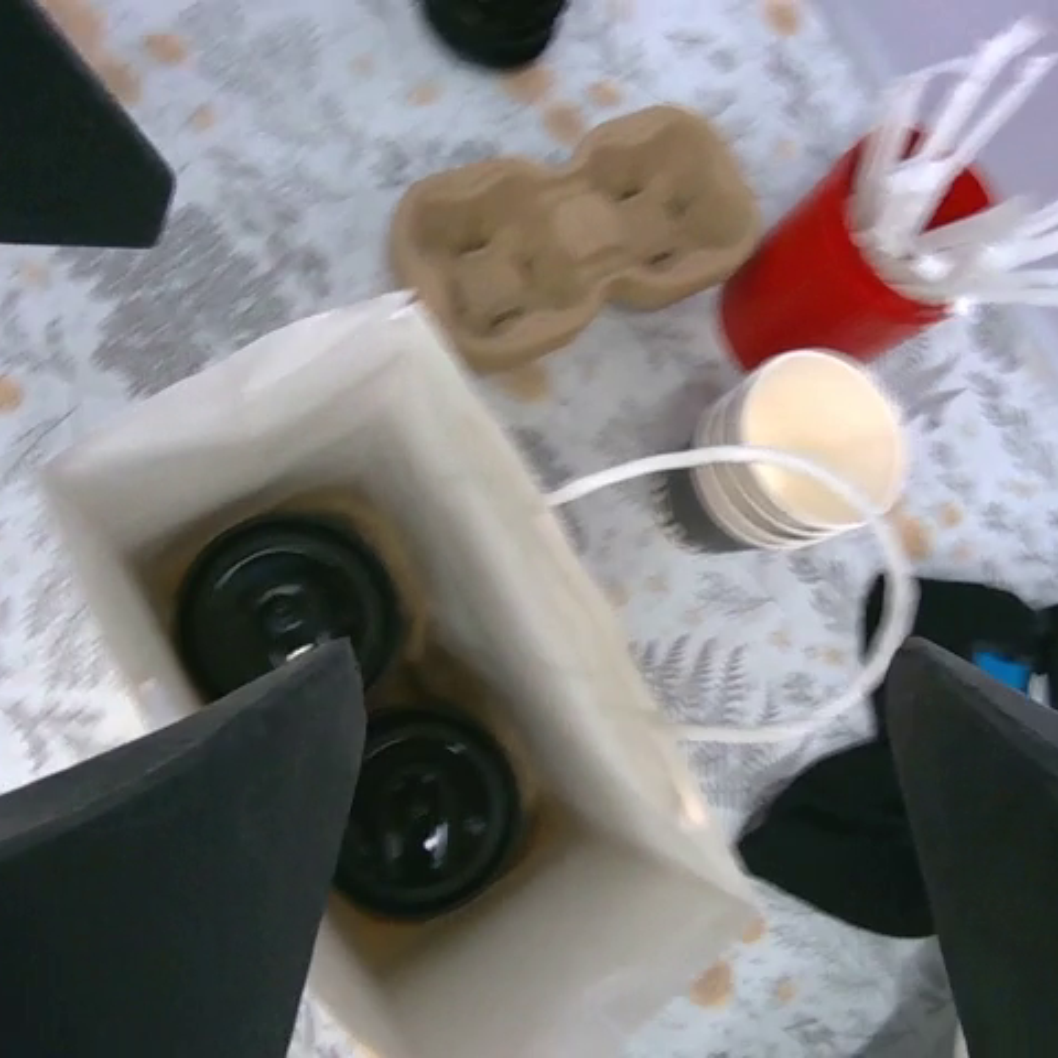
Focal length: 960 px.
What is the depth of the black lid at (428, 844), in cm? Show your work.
Physical span ≈ 8.2 cm
Endpoints: (412, 917), (457, 717)
Span in the image = sqrt((457 - 412)^2 + (917 - 717)^2) = 205 px
Distance = focal length * physical span / span in the image = 960 * 8.2 / 205 = 38.4 cm
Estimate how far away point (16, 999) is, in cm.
6.6
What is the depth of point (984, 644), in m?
0.596
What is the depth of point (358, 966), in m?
0.370
